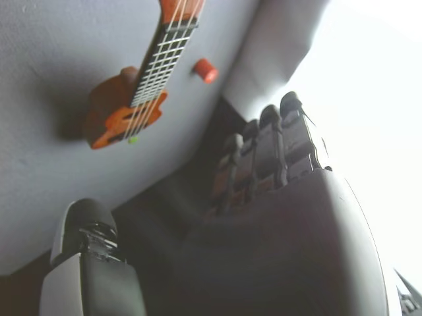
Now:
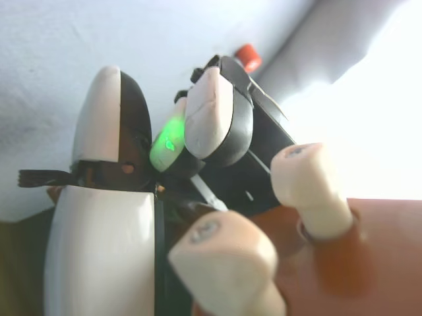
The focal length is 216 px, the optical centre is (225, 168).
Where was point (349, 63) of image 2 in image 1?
[298, 59]
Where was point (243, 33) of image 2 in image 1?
[195, 49]
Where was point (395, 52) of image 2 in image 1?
[334, 41]
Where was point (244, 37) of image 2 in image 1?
[198, 53]
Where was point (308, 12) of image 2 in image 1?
[252, 21]
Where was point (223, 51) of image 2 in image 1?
[181, 68]
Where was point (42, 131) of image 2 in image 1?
[18, 172]
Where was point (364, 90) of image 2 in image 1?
[317, 80]
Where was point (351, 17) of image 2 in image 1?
[288, 18]
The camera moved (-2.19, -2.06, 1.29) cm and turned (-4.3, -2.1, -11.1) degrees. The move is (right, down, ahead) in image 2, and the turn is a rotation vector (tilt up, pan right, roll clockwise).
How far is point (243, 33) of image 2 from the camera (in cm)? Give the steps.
In image 1: (195, 49)
Lens distortion: small
Corrected for the turn = (195, 49) rotated by (4.3, 2.1, 11.1) degrees = (228, 24)
Parallax in x = 228 − 243 = -15 px
Pixels from centre = 228 − 225 = 3 px
Depth = (focal length × move right − pixels from centre × move ahead) ÷ parallax = (216 × (-2.19) − 3 × 1.29) ÷ (-15) = (-473.04 − 3.87) ÷ (-15) = -476.91 ÷ (-15) = 31.8 cm
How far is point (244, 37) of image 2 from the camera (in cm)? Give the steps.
In image 1: (198, 53)
Lens distortion: small
Corrected for the turn = (198, 53) rotated by (4.3, 2.1, 11.1) degrees = (230, 29)
Parallax in x = 230 − 244 = -14 px
Pixels from centre = 230 − 225 = 5 px
Depth = (focal length × move right − pixels from centre × move ahead) ÷ parallax = (216 × (-2.19) − 5 × 1.29) ÷ (-14) = (-473.04 − 6.45) ÷ (-14) = -479.49 ÷ (-14) = 34.2 cm
